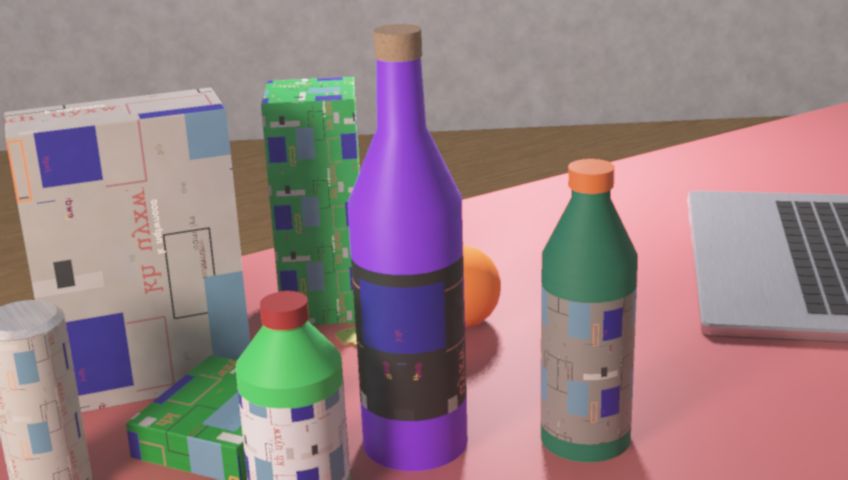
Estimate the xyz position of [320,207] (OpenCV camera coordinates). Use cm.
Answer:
(-8.7, -2.7, 97.9)

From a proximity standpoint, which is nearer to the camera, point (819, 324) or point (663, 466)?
point (663, 466)

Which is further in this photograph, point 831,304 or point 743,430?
point 831,304

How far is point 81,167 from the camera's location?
0.830 metres

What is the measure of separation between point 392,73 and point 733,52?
11.697 ft

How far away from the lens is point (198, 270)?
888 millimetres

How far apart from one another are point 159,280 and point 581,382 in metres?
0.326

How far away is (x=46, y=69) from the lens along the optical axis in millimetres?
4002

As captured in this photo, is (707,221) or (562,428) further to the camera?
(707,221)

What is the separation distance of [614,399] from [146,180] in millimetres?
369

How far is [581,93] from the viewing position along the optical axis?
13.479 ft

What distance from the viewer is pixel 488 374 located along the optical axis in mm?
932

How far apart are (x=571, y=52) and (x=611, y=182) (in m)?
3.372

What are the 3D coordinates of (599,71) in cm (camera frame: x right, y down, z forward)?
(61.3, -58.9, 408.0)

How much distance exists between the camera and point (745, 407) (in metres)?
0.873

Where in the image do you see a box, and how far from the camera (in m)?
(312,189), 0.972 m

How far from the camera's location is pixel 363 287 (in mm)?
771

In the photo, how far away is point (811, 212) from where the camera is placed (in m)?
1.188
